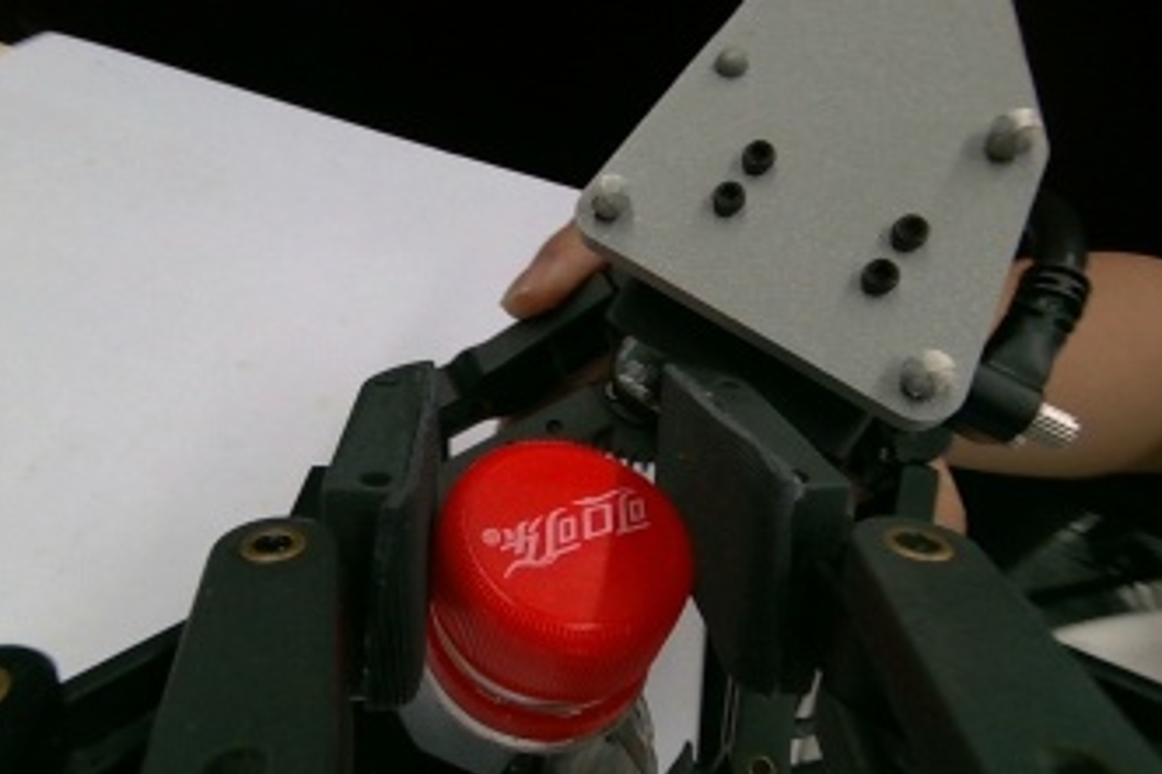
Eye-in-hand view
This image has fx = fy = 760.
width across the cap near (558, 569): 0.029 meters.
